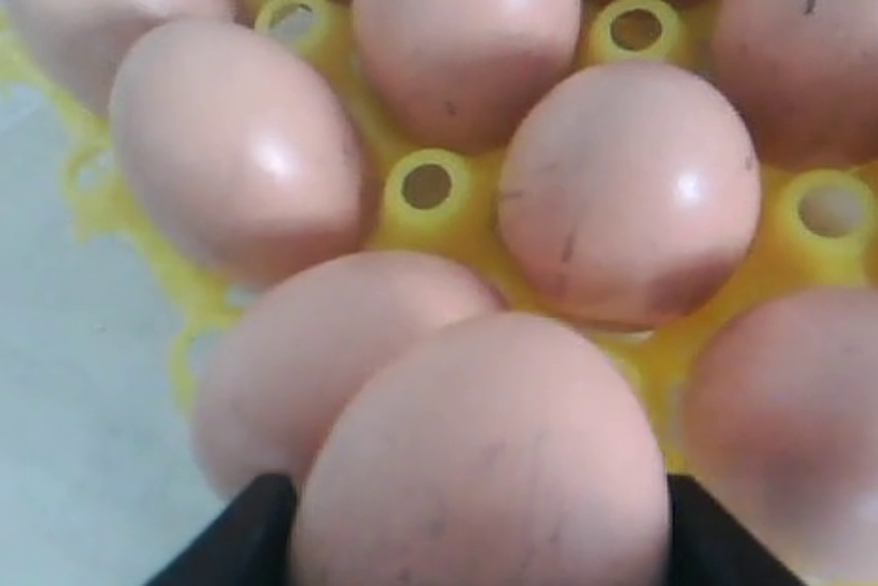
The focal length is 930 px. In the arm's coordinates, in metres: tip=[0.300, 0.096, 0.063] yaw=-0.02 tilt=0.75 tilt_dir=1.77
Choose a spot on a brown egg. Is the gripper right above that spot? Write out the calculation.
Brown egg: at (479, 548)
Where the gripper would land: (475, 542)
Offset right in the picture ≈ 0.006 m
Offset up in the picture ≈ -0.005 m
Picture right, in the arm's axes = (cos(yaw), sin(yaw)) = (cos(-0.02), sin(-0.02)) = (1.000, -0.020)
Picture up, in the arm's axes = (-sin(yaw), cos(yaw)) = (0.020, 1.000)
Move = offset right × picture right + offset up × picture up = 0.006 × (1.000, -0.020) + (-0.005) × (0.020, 1.000) = (0.006, -0.005) m
Target = tip + move = (0.300, 0.096) + (0.006, -0.005) = (0.306, 0.091) m
Distance to move = √(0.006² + (-0.005)²) = 0.008 m
Lined up (within 0.02 m)? 0.008 < 0.02, so yes
